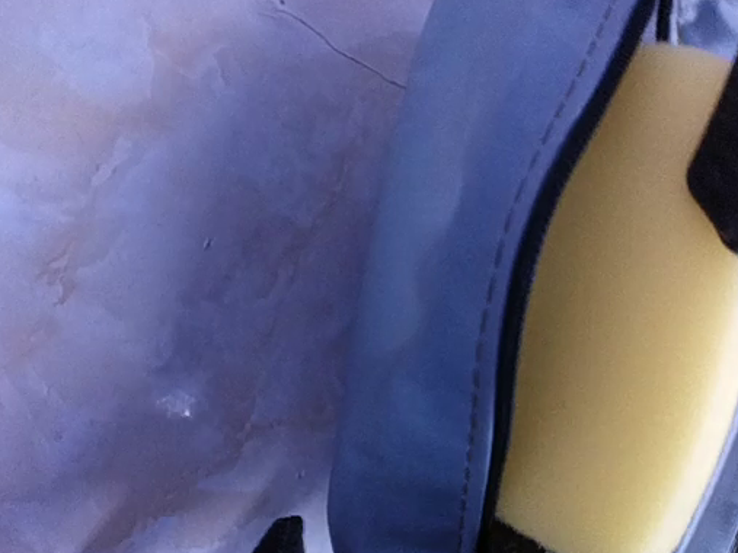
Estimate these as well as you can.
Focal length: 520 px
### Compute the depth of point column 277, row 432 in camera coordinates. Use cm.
12.6 cm

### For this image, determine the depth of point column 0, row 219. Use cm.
8.7 cm

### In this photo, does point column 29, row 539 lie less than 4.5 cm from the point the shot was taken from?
no

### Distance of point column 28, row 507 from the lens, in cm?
8.9 cm

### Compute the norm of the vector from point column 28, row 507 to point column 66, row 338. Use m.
0.040 m

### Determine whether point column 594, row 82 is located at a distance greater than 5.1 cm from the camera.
yes

